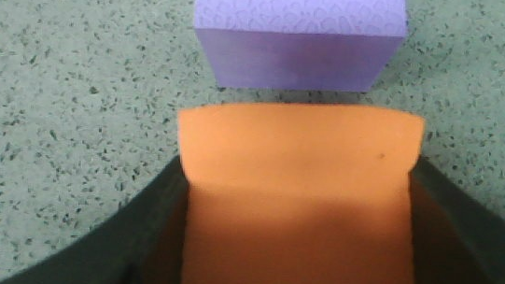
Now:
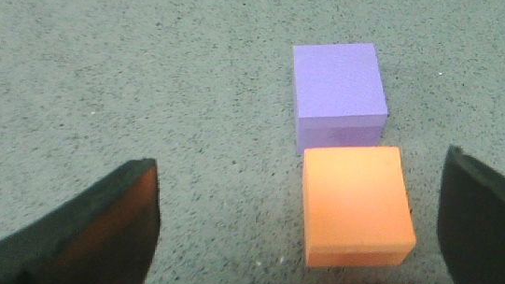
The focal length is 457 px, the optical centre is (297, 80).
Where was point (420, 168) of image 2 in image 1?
[451, 134]
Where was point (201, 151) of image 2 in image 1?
[34, 62]
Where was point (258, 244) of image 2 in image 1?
hidden
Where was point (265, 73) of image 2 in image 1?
out of view
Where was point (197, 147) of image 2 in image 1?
[27, 52]
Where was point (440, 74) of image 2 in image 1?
out of view
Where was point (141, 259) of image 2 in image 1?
on the gripper
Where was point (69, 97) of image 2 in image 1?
out of view
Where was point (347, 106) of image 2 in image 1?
[314, 8]
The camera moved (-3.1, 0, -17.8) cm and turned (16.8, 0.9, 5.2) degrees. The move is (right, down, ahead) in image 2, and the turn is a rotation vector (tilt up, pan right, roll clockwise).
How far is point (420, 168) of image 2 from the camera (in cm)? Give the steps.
Same point in image 1: (451, 134)
Lens distortion: small
With the camera's turn undone = (451, 134) rotated by (-16.8, -0.9, -5.2) degrees = (466, 263)
Disparity in y = 263 - 168 = 95 px
Pixels from centre = 263 - 80 = 183 px
Depth = (focal length * move down - pixels from centre * move ahead) / disparity = (457 * 0 - 183 * (-17.8)) / 95 = (0 - (-3257.4)) / 95 = 3257.4 / 95 = 34.3 cm
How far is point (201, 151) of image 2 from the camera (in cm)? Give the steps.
Same point in image 1: (34, 62)
Lens distortion: small
With the camera's turn undone = (34, 62) rotated by (-16.8, -0.9, -5.2) degrees = (19, 225)
Disparity in x = 19 - 201 = -182 px
Pixels from centre = 19 - 297 = -278 px
Depth = (focal length * move right - pixels from centre * move ahead) / disparity = (457 * (-3.1) - (-278) * (-17.8)) / (-182) = (-1416.7 - 4948.4) / (-182) = -6365.1 / (-182) = 35.0 cm
